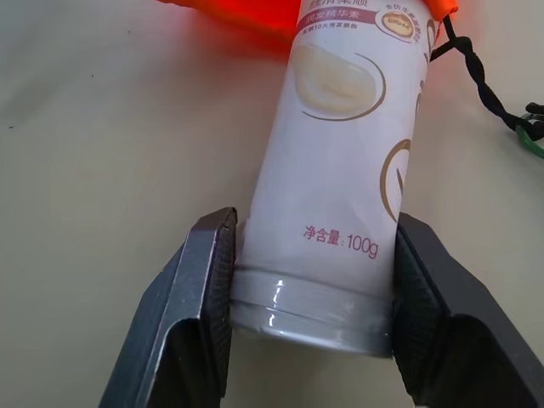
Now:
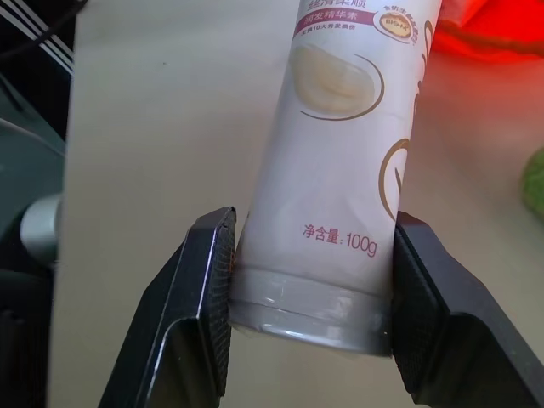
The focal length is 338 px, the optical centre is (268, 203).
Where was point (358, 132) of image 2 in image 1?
moved
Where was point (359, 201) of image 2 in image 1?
moved
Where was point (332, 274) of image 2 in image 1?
moved
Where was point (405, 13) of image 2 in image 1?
moved
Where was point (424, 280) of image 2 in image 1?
on the gripper
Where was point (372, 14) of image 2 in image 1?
moved
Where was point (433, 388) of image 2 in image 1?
on the gripper
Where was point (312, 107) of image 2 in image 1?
moved
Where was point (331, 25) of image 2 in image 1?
moved
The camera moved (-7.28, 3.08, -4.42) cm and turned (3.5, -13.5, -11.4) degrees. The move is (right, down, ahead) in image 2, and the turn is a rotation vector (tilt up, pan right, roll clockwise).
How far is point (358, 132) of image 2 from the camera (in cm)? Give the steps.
In image 1: it moved, so can't triangulate
Depth by eye ≈ 8.4 cm
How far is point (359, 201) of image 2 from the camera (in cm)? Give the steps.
In image 1: it moved, so can't triangulate
Depth by eye ≈ 7.8 cm
